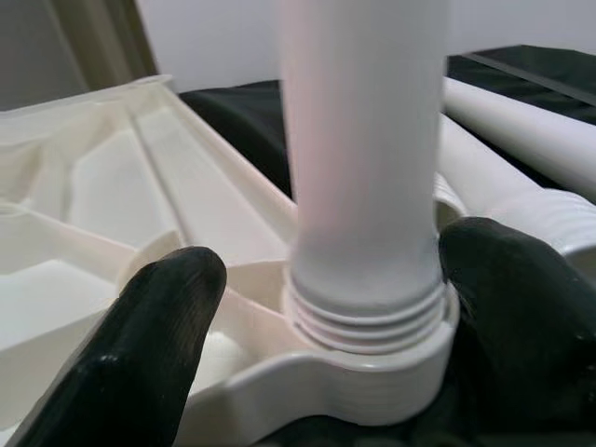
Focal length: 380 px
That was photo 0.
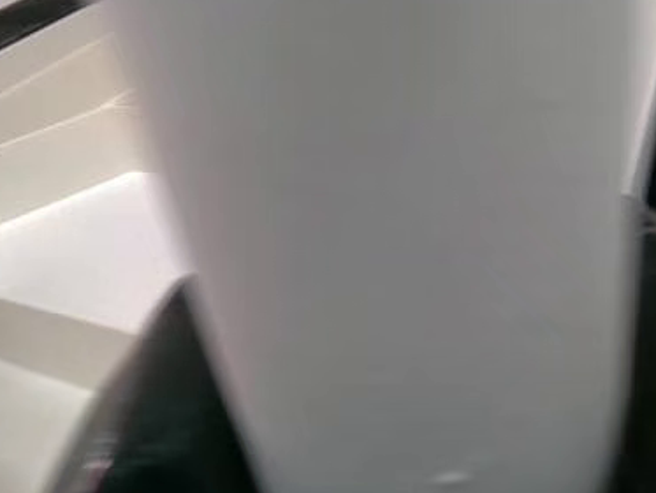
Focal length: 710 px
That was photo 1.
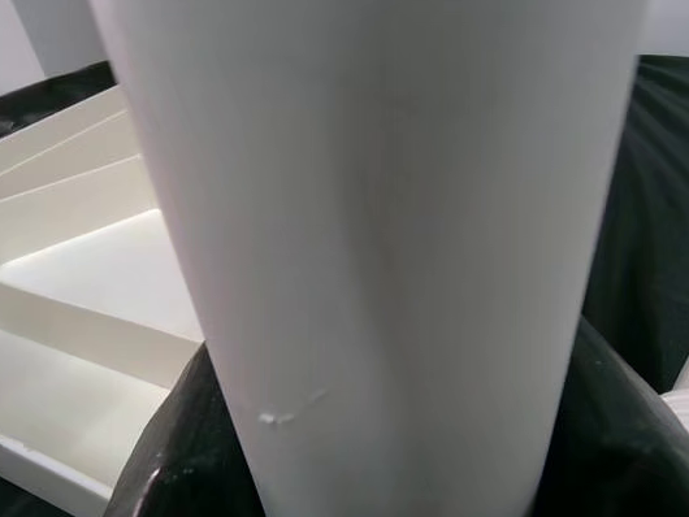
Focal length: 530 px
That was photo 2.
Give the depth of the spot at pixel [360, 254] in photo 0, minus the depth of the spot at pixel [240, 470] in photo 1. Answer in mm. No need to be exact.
23
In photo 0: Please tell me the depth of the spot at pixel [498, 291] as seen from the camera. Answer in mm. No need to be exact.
72
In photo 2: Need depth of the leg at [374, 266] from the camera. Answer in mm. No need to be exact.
51
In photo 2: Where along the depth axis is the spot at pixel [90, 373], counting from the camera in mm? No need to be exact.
196
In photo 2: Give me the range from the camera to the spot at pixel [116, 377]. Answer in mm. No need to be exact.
193
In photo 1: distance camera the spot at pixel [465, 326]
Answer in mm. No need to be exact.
54
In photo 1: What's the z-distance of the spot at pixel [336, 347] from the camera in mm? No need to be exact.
55
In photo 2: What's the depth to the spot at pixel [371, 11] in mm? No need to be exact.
41
